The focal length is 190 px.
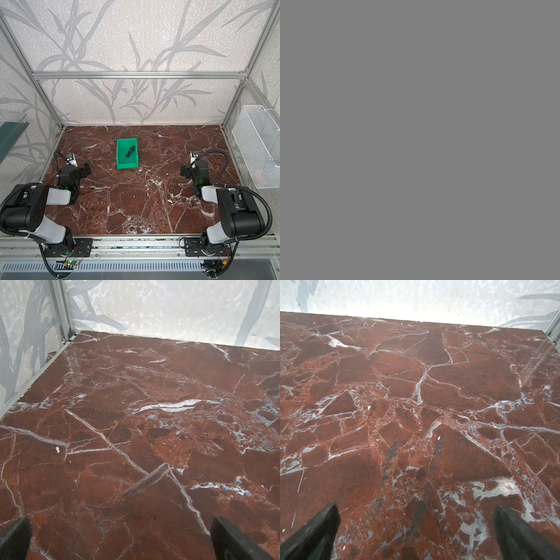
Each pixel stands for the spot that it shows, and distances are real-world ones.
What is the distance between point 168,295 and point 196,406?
24.3 centimetres

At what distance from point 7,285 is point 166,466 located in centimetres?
36.6

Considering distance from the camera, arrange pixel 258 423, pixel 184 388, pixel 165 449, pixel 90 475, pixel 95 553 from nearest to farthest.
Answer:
pixel 95 553, pixel 90 475, pixel 165 449, pixel 258 423, pixel 184 388

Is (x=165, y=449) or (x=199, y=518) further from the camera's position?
(x=165, y=449)

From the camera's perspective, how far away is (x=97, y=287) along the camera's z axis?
0.391 meters

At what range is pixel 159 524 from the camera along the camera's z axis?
0.164 m

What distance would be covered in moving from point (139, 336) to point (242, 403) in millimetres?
237

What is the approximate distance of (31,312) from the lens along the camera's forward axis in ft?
1.150

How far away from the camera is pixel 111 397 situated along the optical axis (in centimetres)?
27.0

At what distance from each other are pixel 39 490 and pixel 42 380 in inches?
7.05

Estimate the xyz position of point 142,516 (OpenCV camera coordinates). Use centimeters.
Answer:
(0.1, 8.1, 16.7)

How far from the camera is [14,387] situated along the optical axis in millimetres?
339

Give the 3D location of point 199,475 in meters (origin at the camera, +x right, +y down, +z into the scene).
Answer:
(0.060, 0.053, 0.198)

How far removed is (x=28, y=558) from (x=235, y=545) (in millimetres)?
151

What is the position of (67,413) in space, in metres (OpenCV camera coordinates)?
(-0.099, -0.008, 0.245)

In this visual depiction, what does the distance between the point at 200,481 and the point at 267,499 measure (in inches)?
2.34

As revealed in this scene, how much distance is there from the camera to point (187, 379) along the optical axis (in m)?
0.305

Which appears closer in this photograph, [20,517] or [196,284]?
[20,517]

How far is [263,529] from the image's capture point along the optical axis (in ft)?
0.553

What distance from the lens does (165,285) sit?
0.372 meters

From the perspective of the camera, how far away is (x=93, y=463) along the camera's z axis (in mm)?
199

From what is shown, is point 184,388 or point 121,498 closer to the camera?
point 121,498

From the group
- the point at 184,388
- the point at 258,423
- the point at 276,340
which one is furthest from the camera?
the point at 276,340
